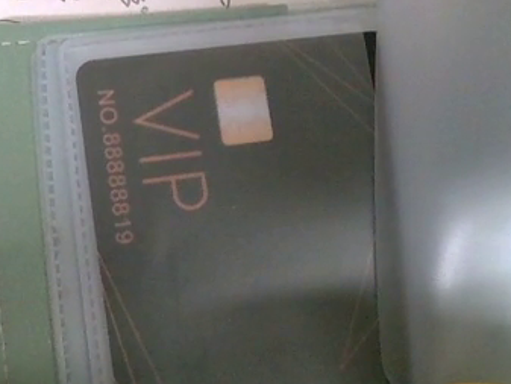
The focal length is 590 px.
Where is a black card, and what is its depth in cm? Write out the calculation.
Location: (228, 154)
Endpoints: (109, 327), (373, 294)
Apparent span = √((373 - 109)² + (327 - 294)²) = 266 px
Real span ≈ 4.2 cm
Depth = focal length × real span / apparent span = 590 × 4.2 / 266 = 9.3 cm
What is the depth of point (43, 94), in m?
0.096
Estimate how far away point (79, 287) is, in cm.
9.2
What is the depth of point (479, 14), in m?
0.097
